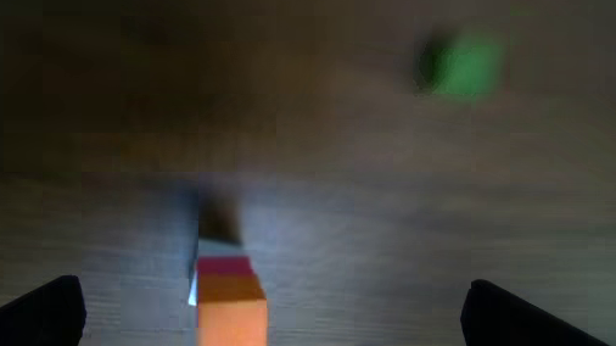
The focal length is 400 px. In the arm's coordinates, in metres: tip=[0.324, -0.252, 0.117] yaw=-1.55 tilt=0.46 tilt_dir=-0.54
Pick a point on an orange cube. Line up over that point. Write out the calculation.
Orange cube: at (231, 318)
Where the gripper would land: (226, 205)
Gap right in the image: about -0.006 m
Gap up in the image: about -0.025 m
Image right, in the arm's axes = (cos(yaw), sin(yaw)) = (cos(-1.55), sin(-1.55)) = (0.021, -1.000)
Image up, in the arm's axes = (-sin(yaw), cos(yaw)) = (1.000, 0.021)
Move = gap right * image right + gap up * image up = -0.006 * (0.021, -1.000) + (-0.025) * (1.000, 0.021) = (-0.025, 0.005) m
Target = tip + move = (0.324, -0.252) + (-0.025, 0.005) = (0.299, -0.247) m
Distance to move = sqrt((-0.025)^2 + 0.005^2) = 0.025 m
Lined up before moving (within 0.02 m)? 0.025 >= 0.02, so no
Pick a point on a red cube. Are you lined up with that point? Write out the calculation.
Red cube: at (225, 266)
Where the gripper would land: (226, 205)
Gap right in the image: about -0.003 m
Gap up in the image: about -0.020 m
Image right, in the arm's axes = (cos(yaw), sin(yaw)) = (cos(-1.55), sin(-1.55)) = (0.021, -1.000)
Image up, in the arm's axes = (-sin(yaw), cos(yaw)) = (1.000, 0.021)
Move = gap right * image right + gap up * image up = -0.003 * (0.021, -1.000) + (-0.020) * (1.000, 0.021) = (-0.020, 0.003) m
Target = tip + move = (0.324, -0.252) + (-0.020, 0.003) = (0.304, -0.249) m
Distance to move = sqrt((-0.020)^2 + 0.003^2) = 0.02022 m
Lined up (within 0.02 m)? 0.02022 >= 0.02, so no
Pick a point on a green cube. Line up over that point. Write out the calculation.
Green cube: at (464, 66)
Where the gripper would land: (226, 205)
Gap right in the image: about 0.122 m
Gap up in the image: about 0.074 m
Image right, in the arm's axes = (cos(yaw), sin(yaw)) = (cos(-1.55), sin(-1.55)) = (0.021, -1.000)
Image up, in the arm's axes = (-sin(yaw), cos(yaw)) = (1.000, 0.021)
Move = gap right * image right + gap up * image up = 0.122 * (0.021, -1.000) + 0.074 * (1.000, 0.021) = (0.077, -0.120) m
Target = tip + move = (0.324, -0.252) + (0.077, -0.120) = (0.401, -0.372) m
Distance to move = sqrt(0.077^2 + (-0.120)^2) = 0.143 m
Lined up before moving (within 0.02 m)? 0.143 >= 0.02, so no
